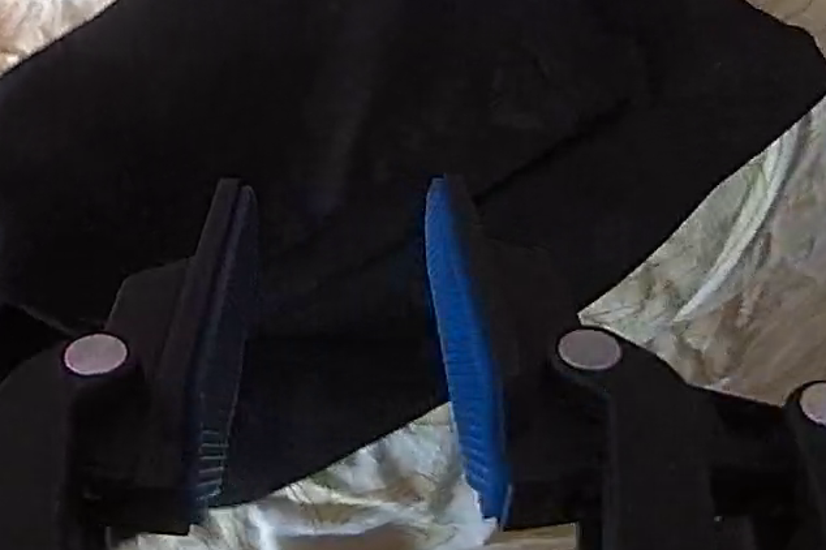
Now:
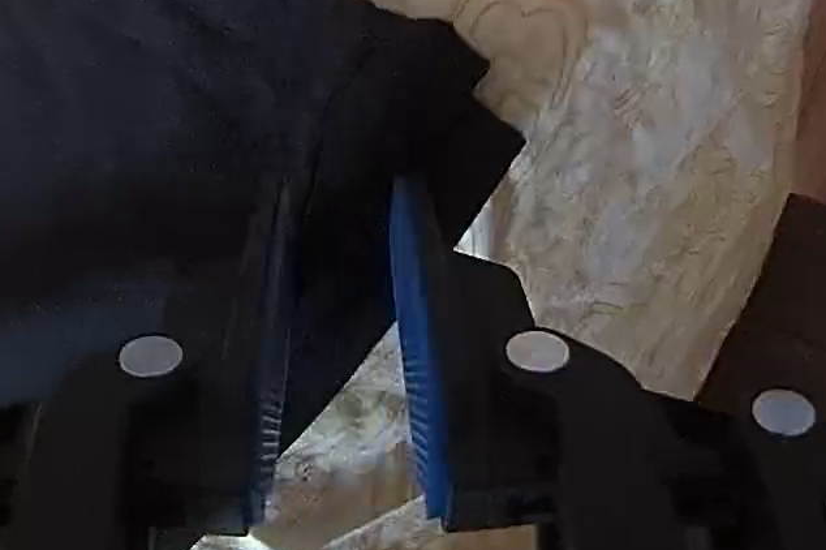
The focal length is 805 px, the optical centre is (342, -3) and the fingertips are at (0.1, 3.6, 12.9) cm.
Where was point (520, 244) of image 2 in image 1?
[795, 187]
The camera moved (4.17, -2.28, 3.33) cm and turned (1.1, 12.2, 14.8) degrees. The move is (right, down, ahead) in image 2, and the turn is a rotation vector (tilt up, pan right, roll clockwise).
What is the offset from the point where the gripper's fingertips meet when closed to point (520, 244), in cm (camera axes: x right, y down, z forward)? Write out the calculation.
Match in image 1: (795, 187)
Lens distortion: large, but it has little effect on this depth
Corrected for the turn = (795, 187) rotated by (-1.1, -12.2, -14.8) degrees = (624, 94)
Disparity in y = 94 - 244 = -150 px
Pixels from centre = 94 - (-3) = 97 px
Depth = (focal length · move down - pixels from centre · move ahead) / disparity = (805 · (-2.28) - 97 · 3.33) / (-150) = (-1835.4 - 323.01) / (-150) = -2158.41 / (-150) = 14.4 cm
Right of the camera ≈ 3.4 cm
Down from the camera ≈ 4.6 cm
From the fingertips = (right, down, depth) - fingertips = (3.4, 4.6, 14.4) - (0.1, 3.6, 12.9) = (3.3, 1.0, 1.5) cm
Between the fingers? maybe
